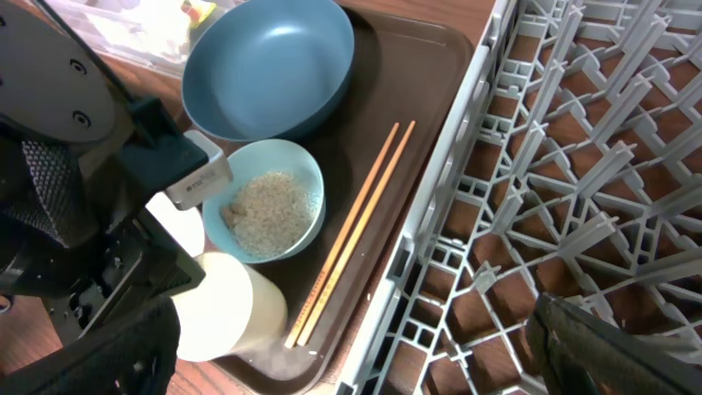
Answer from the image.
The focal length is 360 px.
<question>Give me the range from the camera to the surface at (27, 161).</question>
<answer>About 12.3cm.</answer>
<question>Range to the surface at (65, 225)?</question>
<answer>Roughly 14.8cm from the viewpoint.</answer>
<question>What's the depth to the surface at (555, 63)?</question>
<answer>I'd say 25.4cm.</answer>
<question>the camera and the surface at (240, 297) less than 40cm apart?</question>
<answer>Yes</answer>
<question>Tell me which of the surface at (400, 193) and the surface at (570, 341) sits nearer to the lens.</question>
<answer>It's the surface at (570, 341).</answer>
